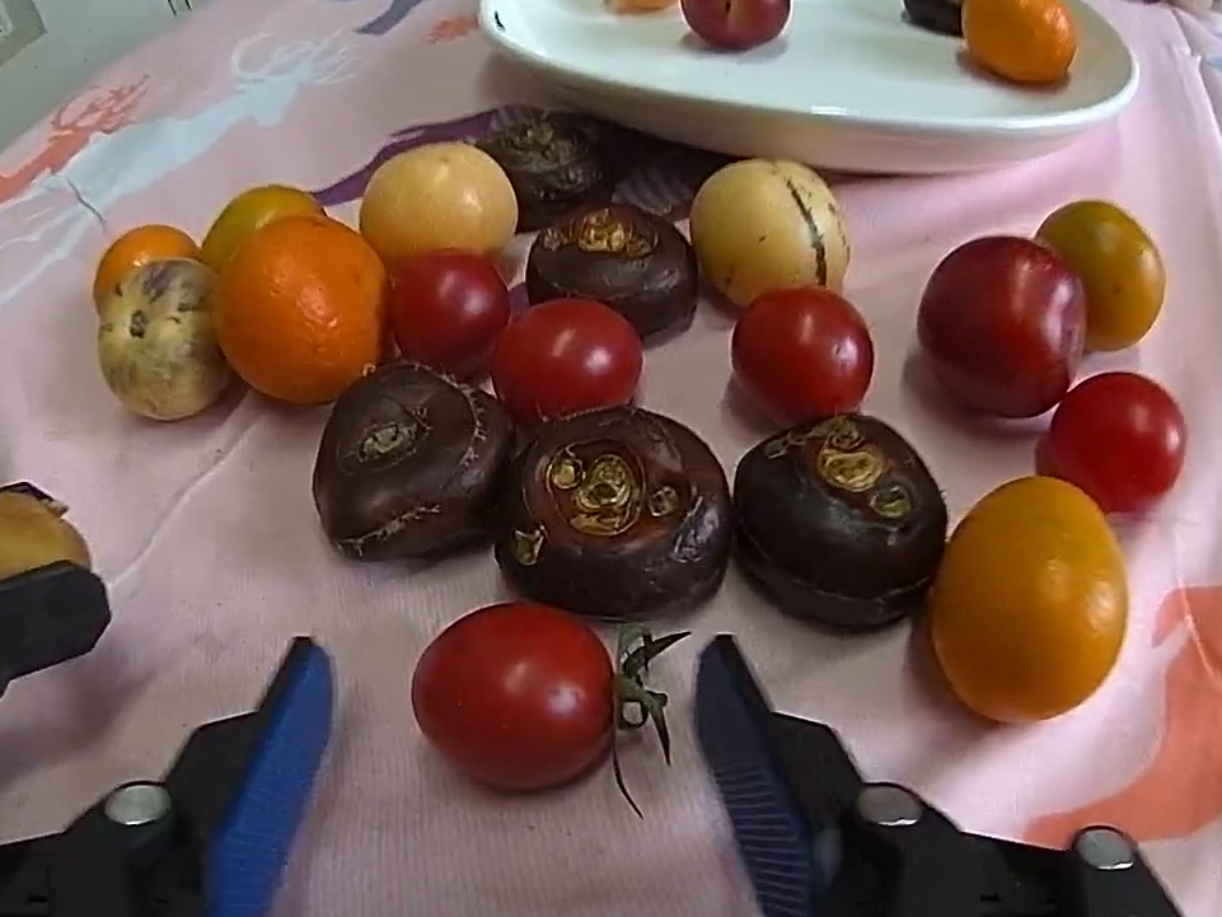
gripper opening for the red cherry tomato (m) = 0.03
the red cherry tomato located at column 516, row 696–the yellow-orange fruit located at column 1029, row 600 distance (m) = 0.08
